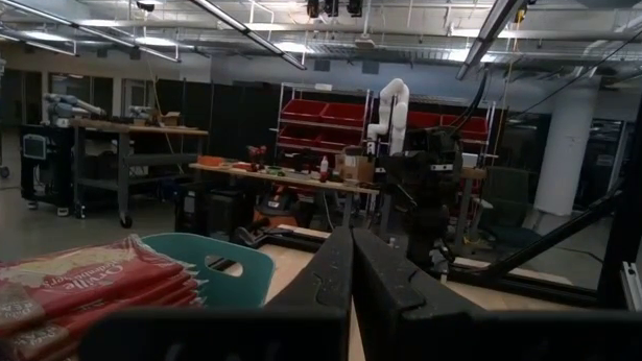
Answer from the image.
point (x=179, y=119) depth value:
3.84 metres.
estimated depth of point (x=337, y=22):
3.71 metres.
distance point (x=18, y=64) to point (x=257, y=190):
3.67 metres.
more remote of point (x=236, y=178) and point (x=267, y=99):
Point (x=267, y=99).
